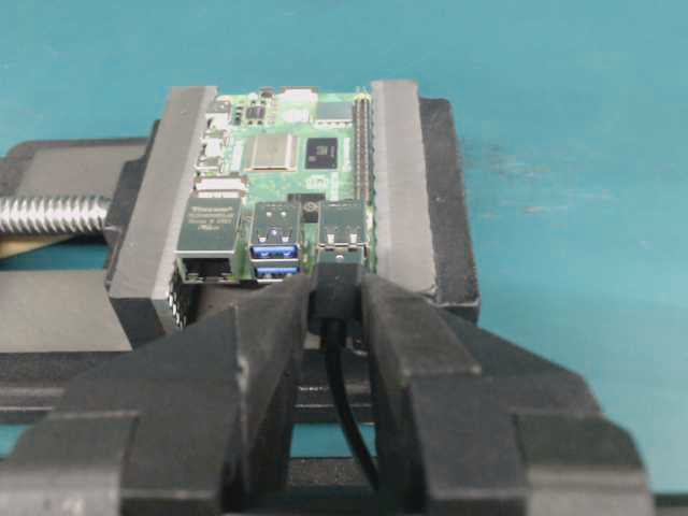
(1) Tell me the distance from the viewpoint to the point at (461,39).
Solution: approximately 37.7cm
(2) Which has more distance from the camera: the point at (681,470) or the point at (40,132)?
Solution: the point at (40,132)
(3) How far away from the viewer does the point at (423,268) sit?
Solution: approximately 19.2cm
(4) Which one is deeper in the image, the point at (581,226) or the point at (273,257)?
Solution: the point at (581,226)
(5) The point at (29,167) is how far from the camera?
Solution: approximately 27.3cm
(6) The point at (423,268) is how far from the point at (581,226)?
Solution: approximately 11.4cm
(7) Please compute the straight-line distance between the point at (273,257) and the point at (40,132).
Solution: approximately 20.3cm
